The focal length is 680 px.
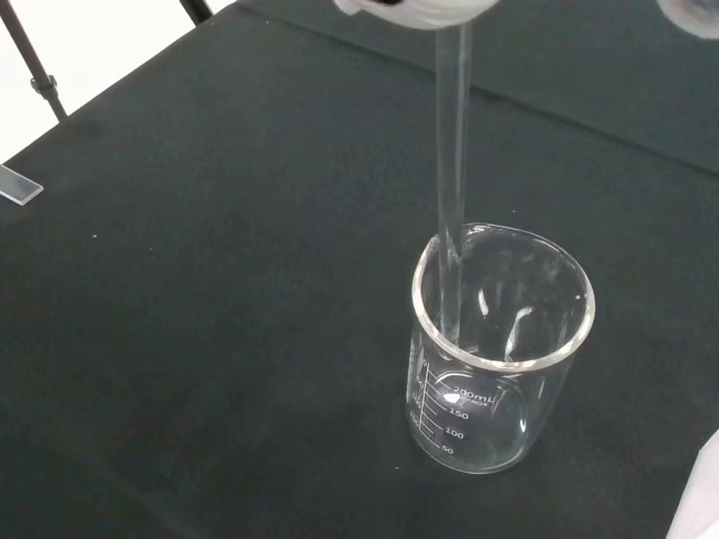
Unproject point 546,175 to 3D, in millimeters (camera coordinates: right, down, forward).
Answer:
(116, -60, 436)

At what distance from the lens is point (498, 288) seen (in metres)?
0.293

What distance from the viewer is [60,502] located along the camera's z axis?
0.302 m

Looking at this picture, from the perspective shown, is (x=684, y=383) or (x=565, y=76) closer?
(x=684, y=383)

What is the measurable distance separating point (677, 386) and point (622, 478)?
60mm

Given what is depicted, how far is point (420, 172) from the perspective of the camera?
0.438m

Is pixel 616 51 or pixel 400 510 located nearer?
pixel 400 510

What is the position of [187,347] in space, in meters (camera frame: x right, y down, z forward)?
(-0.090, 0.040, 0.354)

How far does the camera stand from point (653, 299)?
37.4 centimetres

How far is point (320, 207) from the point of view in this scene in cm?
41.9

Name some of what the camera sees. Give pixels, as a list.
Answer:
- glass rod (452,180)
- beaker (500,348)

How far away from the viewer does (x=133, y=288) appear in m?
0.379

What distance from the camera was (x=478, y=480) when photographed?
309 mm

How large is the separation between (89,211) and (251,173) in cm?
9.9

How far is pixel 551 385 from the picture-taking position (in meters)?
0.260

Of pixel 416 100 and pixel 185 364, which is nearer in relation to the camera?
pixel 185 364

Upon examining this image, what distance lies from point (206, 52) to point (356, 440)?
0.338 m

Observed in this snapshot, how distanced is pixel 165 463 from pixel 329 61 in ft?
1.065
